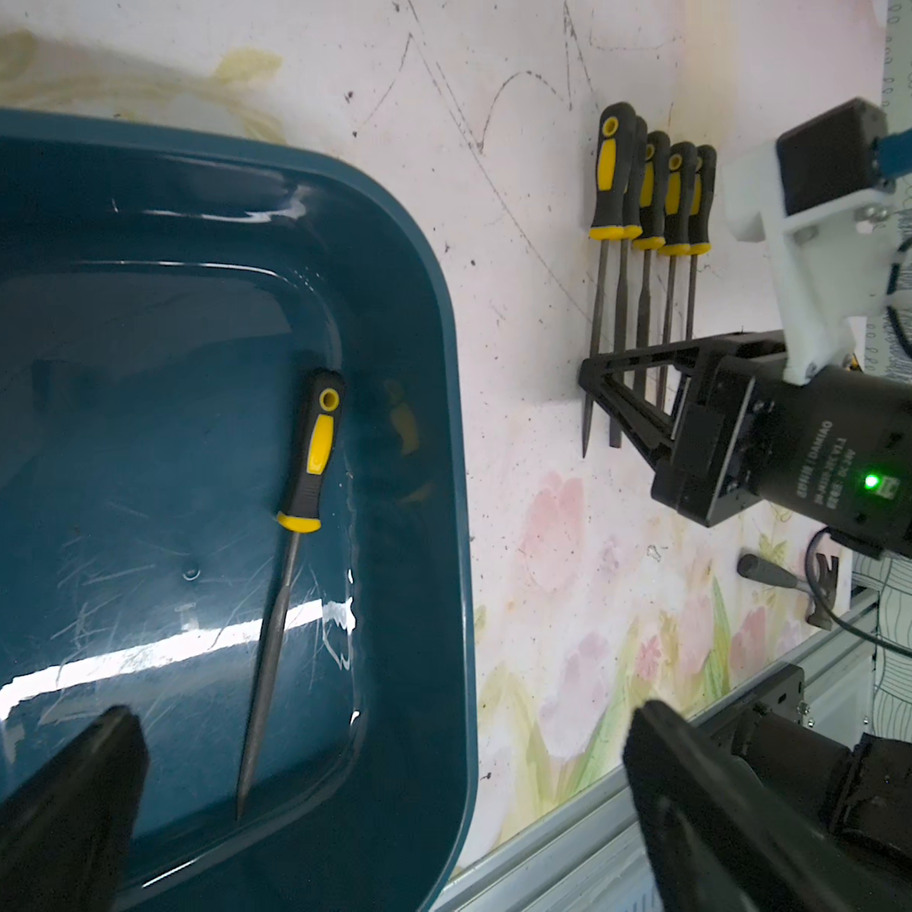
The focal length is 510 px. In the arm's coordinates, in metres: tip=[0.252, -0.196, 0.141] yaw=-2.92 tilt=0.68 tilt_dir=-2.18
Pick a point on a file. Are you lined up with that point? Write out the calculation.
File: pixel (289, 569)
Going straight down, the gripper lands at: (225, 571)
Gap right in the image ≈ 0.024 m
Gap up in the image ≈ -0.001 m
Image right, in the arm's axes = (cos(yaw), sin(yaw)) = (cos(-2.92), sin(-2.92)) = (-0.976, -0.220)
Image up, in the arm's axes = (-sin(yaw), cos(yaw)) = (0.220, -0.976)
Move = gap right × image right + gap up × image up = 0.024 × (-0.976, -0.220) + (-0.001) × (0.220, -0.976) = (-0.024, -0.004) m
Goal = tip + move = (0.252, -0.196) + (-0.024, -0.004) = (0.228, -0.200) m
Length of the move = √((-0.024)² + (-0.004)²) = 0.024 m
Lined up (within 0.02 m)? 0.024 ≥ 0.02, so no
